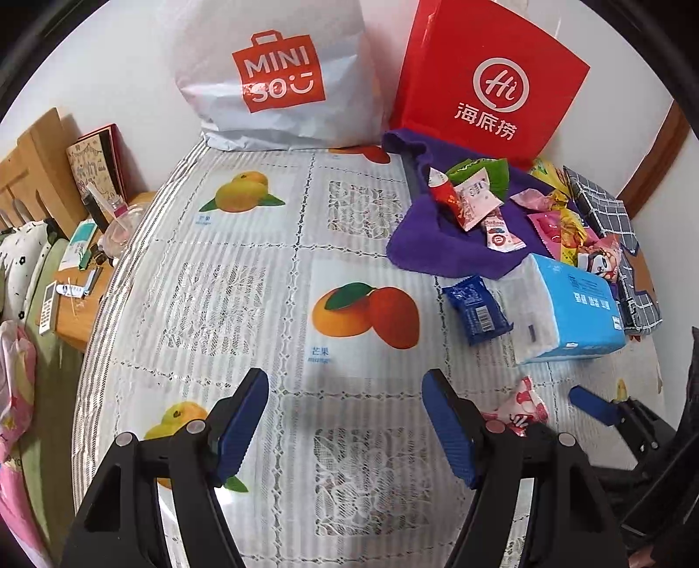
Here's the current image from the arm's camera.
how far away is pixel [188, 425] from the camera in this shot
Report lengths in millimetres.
70 mm.

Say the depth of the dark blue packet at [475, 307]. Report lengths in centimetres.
20.1 cm.

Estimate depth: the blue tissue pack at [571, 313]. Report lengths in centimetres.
16.3 cm.

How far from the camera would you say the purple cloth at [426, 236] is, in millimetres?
206 mm.

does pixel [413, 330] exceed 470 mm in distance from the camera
No.

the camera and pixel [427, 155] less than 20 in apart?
Yes.

